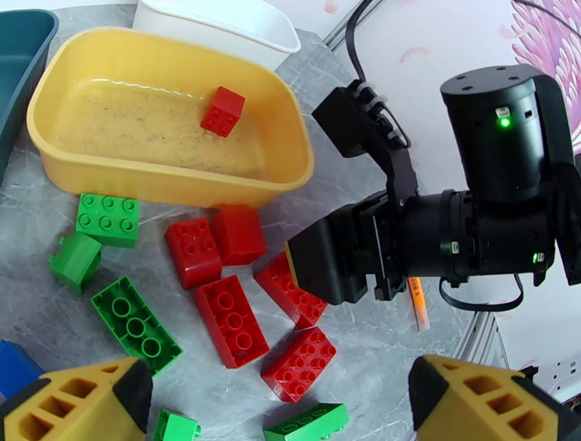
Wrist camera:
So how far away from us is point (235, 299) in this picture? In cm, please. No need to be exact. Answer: 22 cm.
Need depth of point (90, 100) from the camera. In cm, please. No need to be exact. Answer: 23 cm.
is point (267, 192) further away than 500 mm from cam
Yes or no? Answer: No.
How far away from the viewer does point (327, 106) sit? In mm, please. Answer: 193 mm.
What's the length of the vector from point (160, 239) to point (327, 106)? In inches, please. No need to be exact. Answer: 6 in.
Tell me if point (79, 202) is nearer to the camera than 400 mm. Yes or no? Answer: Yes.
